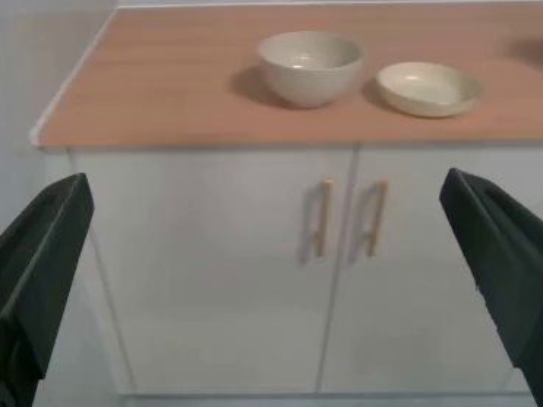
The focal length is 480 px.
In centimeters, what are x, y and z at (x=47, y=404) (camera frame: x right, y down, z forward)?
(-30.6, 27.5, 62.5)

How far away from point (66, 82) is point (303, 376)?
2.418 ft

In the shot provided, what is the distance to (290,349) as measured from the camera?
0.940 m

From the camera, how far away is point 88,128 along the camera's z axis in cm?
57.7

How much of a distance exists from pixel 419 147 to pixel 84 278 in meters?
0.549

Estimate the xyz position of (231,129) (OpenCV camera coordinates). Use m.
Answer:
(-0.050, -0.092, 0.593)

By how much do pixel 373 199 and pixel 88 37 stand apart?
511mm

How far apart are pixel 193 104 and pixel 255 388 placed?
2.175ft

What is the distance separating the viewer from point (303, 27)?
0.931 meters

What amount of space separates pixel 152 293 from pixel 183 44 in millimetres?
438

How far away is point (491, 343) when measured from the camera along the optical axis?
946 millimetres

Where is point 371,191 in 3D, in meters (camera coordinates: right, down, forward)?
(0.139, -0.018, 0.689)

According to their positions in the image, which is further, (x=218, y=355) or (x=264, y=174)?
(x=218, y=355)

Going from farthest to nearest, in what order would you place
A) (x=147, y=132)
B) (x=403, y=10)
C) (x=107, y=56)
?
(x=403, y=10) > (x=107, y=56) > (x=147, y=132)

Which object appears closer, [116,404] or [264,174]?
[264,174]

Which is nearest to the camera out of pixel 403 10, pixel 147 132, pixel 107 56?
pixel 147 132

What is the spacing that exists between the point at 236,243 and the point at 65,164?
0.276 meters

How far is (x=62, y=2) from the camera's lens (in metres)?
0.626

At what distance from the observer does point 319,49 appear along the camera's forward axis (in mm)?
697

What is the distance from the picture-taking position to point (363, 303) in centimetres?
85.5

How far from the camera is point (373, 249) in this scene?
0.762 meters

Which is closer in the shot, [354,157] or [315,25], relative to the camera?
[354,157]

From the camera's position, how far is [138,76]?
2.354ft
